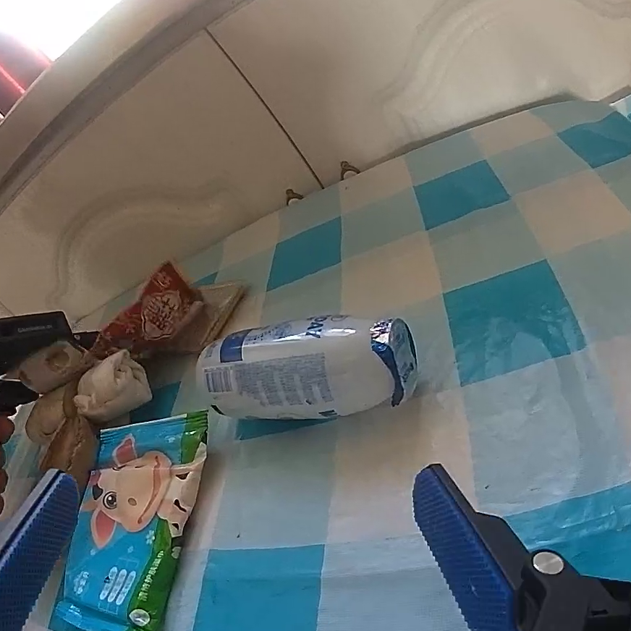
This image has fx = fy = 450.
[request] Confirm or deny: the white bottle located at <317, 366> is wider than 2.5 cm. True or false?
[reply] true
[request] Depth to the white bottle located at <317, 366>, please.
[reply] approx. 163 mm
